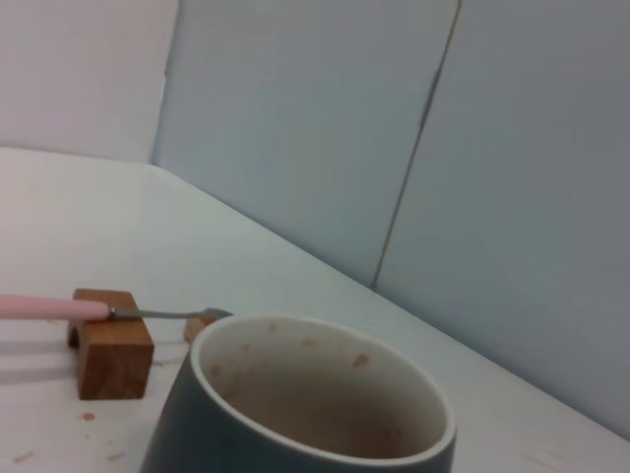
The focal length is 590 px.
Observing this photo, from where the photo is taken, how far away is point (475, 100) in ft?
1.621

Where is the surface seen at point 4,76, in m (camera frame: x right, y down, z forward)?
(-0.347, -0.177, 0.658)

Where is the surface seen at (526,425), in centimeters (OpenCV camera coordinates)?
(13.1, 12.0, 38.5)

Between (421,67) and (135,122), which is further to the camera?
(135,122)

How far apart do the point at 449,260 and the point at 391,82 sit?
17.2cm

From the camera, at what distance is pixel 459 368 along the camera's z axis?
0.444m

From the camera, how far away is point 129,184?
2.239 ft

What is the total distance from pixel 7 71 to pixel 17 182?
0.165m

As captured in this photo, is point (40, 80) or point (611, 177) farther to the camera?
point (40, 80)

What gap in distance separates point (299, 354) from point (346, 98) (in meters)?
0.413

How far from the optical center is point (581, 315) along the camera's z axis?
0.445 meters

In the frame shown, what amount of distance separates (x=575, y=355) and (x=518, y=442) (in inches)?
4.71

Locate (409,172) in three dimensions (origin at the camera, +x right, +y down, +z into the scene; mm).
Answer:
(80, -59, 539)

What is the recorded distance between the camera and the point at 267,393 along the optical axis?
0.211 m

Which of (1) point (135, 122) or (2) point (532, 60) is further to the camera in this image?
(1) point (135, 122)

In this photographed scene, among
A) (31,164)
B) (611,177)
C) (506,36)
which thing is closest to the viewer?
(611,177)

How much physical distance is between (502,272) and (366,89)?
0.215 metres

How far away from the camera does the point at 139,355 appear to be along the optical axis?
0.282 meters

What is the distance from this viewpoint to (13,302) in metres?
0.264

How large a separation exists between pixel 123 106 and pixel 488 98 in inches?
18.47

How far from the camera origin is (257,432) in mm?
139

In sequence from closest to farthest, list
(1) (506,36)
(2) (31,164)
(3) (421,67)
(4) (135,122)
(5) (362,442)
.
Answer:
1. (5) (362,442)
2. (1) (506,36)
3. (3) (421,67)
4. (2) (31,164)
5. (4) (135,122)

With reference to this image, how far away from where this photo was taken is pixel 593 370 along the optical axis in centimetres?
44.1
